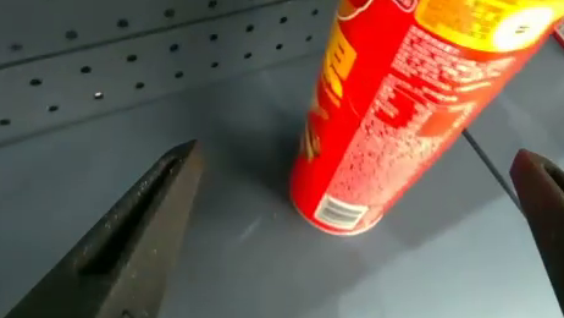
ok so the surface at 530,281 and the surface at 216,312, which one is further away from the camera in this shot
the surface at 530,281
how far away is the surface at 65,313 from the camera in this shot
roughly 7.1 cm
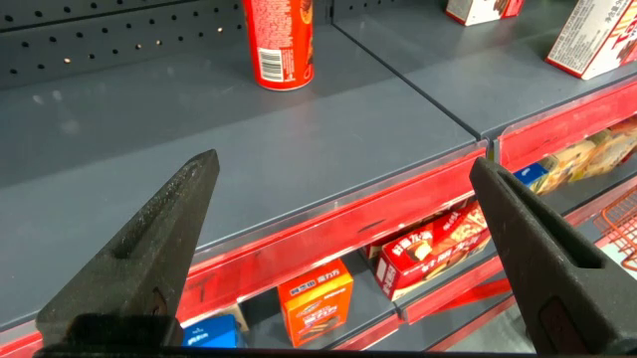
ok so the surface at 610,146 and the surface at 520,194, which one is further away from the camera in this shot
the surface at 610,146
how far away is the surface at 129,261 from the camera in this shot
roughly 7.8 cm
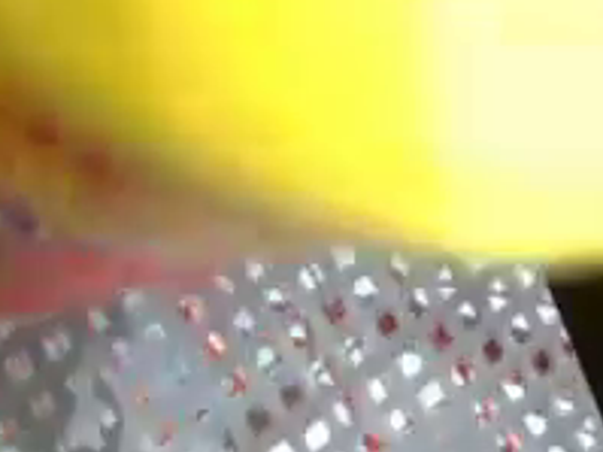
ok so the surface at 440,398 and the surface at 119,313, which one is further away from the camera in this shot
the surface at 440,398
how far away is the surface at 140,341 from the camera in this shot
roughly 25.6 cm
